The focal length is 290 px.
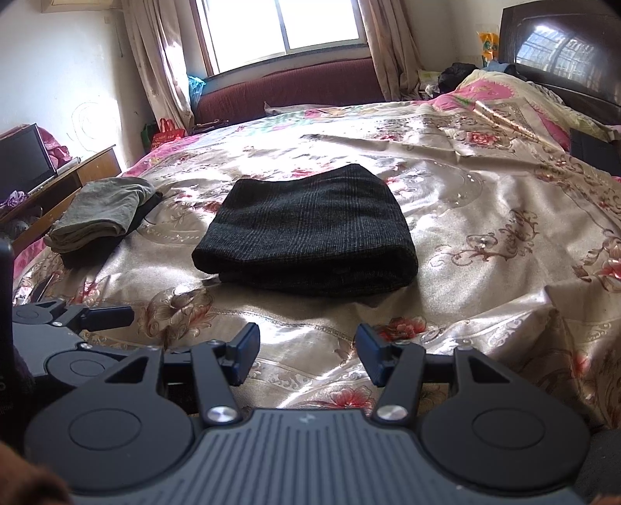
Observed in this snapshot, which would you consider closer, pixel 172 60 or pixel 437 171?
pixel 437 171

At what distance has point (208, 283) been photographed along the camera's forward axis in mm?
316

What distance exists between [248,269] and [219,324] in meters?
0.066

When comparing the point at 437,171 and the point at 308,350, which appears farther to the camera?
the point at 437,171

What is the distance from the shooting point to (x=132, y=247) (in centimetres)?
44.5

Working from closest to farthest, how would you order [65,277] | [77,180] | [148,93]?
[65,277], [77,180], [148,93]

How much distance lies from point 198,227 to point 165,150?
44.77 inches

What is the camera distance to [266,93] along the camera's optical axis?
6.818 feet

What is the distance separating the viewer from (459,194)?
0.388 m

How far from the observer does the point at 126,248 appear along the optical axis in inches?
17.65

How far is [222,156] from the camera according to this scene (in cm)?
82.1

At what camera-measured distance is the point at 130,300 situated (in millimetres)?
322

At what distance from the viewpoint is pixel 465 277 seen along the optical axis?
10.07 inches

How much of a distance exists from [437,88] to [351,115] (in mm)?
1047

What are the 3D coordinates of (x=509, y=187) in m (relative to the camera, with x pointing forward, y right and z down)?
(0.382, 0.334, -0.121)

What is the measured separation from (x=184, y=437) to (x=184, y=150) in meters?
1.326

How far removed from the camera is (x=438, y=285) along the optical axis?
0.260 m

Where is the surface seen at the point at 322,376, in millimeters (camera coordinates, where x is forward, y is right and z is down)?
(196, 12, 82)

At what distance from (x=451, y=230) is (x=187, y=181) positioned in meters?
0.596

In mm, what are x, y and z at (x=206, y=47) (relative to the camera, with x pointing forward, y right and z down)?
(1981, -895, -1919)

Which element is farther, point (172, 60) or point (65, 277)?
point (172, 60)

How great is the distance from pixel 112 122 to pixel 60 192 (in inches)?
47.56

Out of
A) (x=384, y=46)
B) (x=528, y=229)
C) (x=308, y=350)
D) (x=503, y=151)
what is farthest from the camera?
(x=384, y=46)
